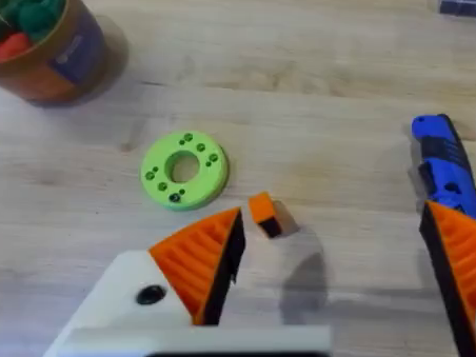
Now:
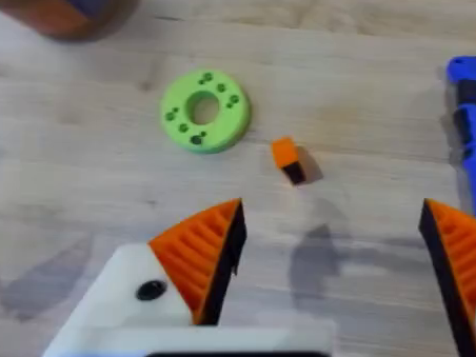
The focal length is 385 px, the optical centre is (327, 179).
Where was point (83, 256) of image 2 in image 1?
[55, 319]
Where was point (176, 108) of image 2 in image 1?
[156, 168]
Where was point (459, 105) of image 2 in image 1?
[423, 159]
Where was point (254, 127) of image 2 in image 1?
[231, 184]
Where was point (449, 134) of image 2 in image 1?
[415, 185]
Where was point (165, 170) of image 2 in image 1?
[143, 227]
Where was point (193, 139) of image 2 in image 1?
[172, 197]
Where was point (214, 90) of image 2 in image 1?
[193, 149]
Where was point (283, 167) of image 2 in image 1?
[260, 222]
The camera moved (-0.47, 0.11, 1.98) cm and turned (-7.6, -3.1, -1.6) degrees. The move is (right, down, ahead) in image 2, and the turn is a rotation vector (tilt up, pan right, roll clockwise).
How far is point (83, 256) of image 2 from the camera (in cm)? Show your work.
Match in image 1: (55, 319)
Lens distortion: small
With the camera's turn undone = (55, 319) rotated by (7.6, 3.1, 1.6) degrees = (91, 253)
Parallax in x = 91 - 83 = 8 px, too small to triangulate
Depth by eye ≈ 39.8 cm
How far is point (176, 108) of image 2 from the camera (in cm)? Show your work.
Match in image 1: (156, 168)
Lens distortion: small
With the camera's turn undone = (156, 168) rotated by (7.6, 3.1, 1.6) degrees = (179, 113)
Parallax in y = 113 - 108 = 5 px, too small to triangulate
Depth by eye ≈ 40.4 cm
